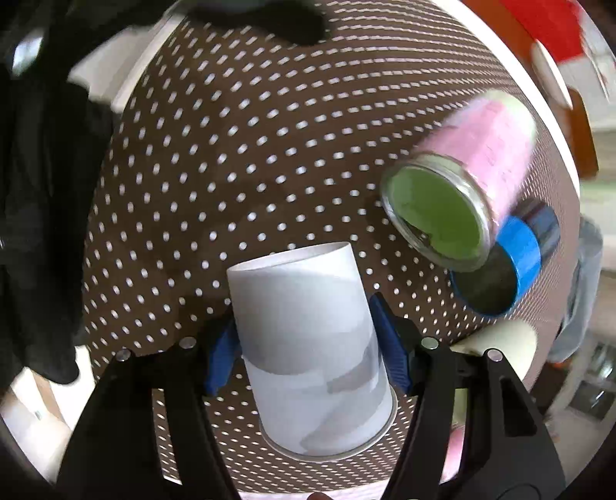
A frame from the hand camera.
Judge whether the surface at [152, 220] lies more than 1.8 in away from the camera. Yes.
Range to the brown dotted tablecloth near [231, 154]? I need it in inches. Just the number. 4.2
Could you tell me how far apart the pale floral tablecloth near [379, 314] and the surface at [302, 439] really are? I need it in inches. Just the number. Pale floral tablecloth not found.
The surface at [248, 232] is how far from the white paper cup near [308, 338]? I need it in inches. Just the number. 2.3
